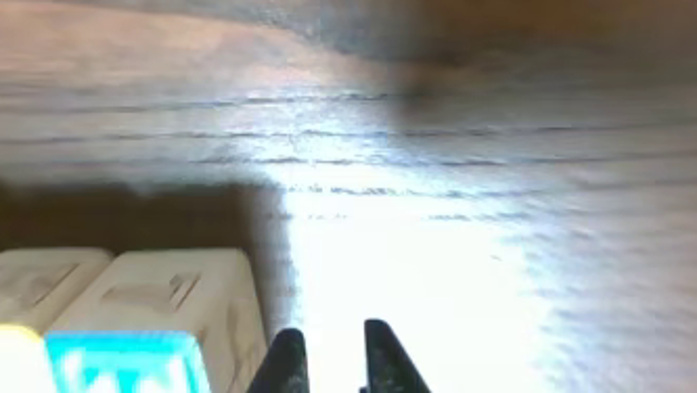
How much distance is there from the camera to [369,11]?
0.378 feet

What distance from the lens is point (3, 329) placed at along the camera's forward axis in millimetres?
117

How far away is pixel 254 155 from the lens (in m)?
0.13

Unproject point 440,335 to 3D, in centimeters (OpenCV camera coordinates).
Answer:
(1.8, 2.7, 13.9)

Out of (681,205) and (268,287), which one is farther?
(268,287)

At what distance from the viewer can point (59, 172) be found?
139 mm

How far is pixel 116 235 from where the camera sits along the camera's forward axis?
0.14 m

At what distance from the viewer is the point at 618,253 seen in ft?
0.41

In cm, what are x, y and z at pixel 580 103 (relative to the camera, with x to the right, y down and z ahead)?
(3.9, -1.6, 11.6)

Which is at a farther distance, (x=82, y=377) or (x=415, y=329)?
(x=415, y=329)

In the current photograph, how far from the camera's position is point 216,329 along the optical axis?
121 millimetres

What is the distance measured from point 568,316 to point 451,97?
1.90 inches

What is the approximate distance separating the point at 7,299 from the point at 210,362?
0.04 metres

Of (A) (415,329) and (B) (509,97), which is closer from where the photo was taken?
(B) (509,97)

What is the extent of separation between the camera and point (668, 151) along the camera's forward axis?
11.7 centimetres

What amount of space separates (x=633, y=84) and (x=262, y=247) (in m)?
0.07

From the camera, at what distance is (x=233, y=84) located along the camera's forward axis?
12.5 cm

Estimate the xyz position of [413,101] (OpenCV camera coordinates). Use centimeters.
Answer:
(1.1, -1.7, 12.0)

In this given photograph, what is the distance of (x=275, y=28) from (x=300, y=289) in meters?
0.05

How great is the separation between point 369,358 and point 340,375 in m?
0.07

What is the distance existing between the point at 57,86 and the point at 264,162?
4.4cm
